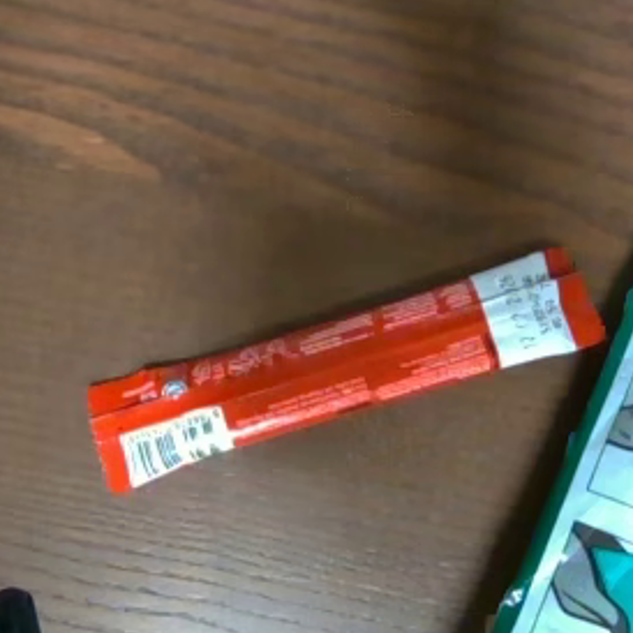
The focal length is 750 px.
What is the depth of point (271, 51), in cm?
24.5
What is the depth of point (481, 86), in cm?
24.6
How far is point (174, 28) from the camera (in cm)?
24.5
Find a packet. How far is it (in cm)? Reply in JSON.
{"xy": [179, 412], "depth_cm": 22.5}
